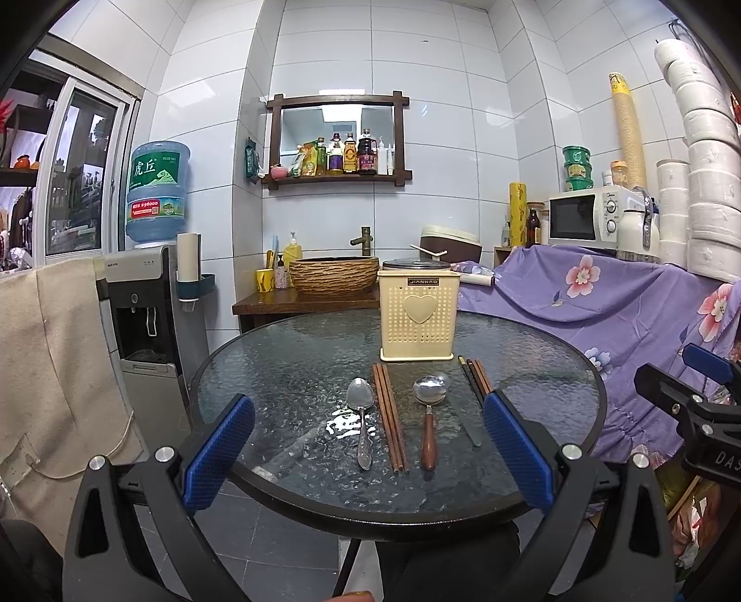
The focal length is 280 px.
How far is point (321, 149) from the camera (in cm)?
125.2
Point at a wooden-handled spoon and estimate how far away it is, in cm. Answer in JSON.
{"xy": [430, 417], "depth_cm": 31.5}
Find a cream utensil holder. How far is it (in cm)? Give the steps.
Location: (419, 321)
Edges: (419, 270), (419, 360)
Span in pixels = 360 - 270 = 90 px
True span ≈ 16.3 cm
Depth = focal length × true span / span in pixels = 280 × 16.3 / 90 = 50.7 cm
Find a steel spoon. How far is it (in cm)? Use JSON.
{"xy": [362, 417], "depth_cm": 33.3}
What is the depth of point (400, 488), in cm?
22.2
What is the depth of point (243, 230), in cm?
113.9
